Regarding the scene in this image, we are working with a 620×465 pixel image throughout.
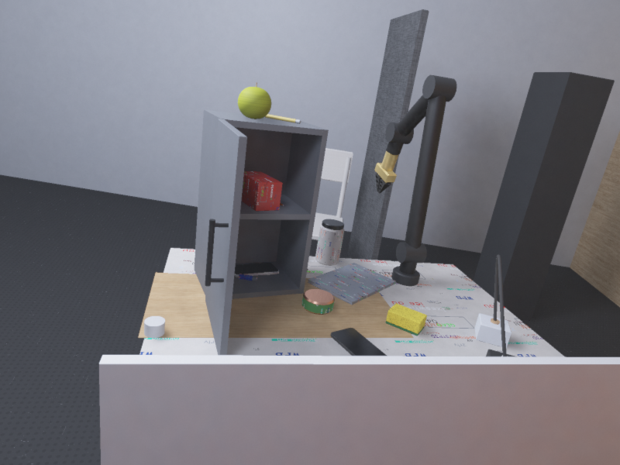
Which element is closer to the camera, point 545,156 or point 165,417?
point 165,417

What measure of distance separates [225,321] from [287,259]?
461mm

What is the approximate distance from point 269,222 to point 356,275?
0.326 metres

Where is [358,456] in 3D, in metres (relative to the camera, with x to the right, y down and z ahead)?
(0.081, 0.373, 0.716)

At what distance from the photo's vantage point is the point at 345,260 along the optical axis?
4.927 feet

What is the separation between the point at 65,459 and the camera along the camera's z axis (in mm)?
1303

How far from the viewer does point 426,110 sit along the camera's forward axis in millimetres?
1287

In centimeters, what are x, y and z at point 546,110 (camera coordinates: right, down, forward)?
(126.2, -65.0, 228.6)

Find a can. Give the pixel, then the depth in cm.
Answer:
[318, 301], 110.8 cm

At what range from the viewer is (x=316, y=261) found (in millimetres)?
1458

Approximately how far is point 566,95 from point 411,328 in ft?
5.870

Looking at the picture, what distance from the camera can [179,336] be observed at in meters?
0.938

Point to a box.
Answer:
(261, 191)

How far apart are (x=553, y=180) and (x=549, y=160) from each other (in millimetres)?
120

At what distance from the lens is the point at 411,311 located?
112.6cm

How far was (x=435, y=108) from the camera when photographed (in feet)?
4.121

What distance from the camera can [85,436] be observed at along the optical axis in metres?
1.392

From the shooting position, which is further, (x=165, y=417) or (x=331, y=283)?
(x=331, y=283)

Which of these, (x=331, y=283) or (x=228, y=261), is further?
(x=331, y=283)

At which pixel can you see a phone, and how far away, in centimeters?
[356,343], 99.7 centimeters
